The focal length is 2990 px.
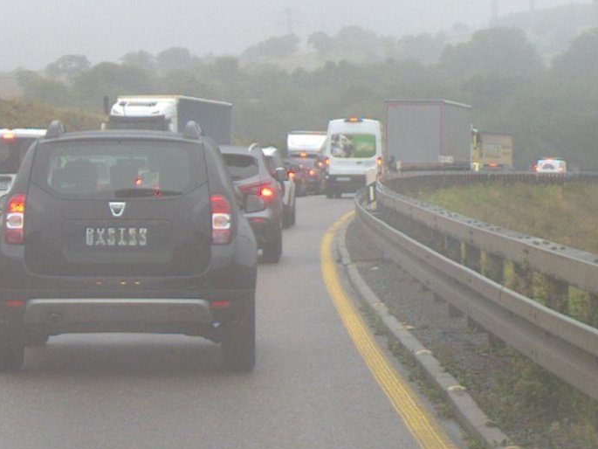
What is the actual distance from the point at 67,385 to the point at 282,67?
3695 millimetres

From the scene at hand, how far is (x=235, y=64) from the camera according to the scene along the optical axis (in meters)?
19.0

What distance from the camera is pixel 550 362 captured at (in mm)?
16049

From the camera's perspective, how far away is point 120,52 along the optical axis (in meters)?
19.0

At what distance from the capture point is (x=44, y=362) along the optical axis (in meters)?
19.4

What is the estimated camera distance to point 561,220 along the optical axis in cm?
1607

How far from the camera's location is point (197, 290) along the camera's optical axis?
62.2ft

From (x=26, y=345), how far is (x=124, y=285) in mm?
748

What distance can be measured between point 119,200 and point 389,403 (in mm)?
3578

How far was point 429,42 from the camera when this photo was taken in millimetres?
16040

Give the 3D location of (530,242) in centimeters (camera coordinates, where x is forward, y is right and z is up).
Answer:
(1603, 123, -10)

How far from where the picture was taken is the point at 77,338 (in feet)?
62.8

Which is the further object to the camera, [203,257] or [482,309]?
[203,257]

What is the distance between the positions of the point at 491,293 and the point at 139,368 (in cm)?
363

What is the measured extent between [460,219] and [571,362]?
955 mm

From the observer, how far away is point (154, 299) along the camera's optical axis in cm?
1901

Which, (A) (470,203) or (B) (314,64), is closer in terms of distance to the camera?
(A) (470,203)

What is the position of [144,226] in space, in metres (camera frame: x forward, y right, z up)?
(19.01, -0.98, -0.02)

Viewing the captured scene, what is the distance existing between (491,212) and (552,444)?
128cm

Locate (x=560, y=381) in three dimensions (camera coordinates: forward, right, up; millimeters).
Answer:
(15979, 1392, -829)
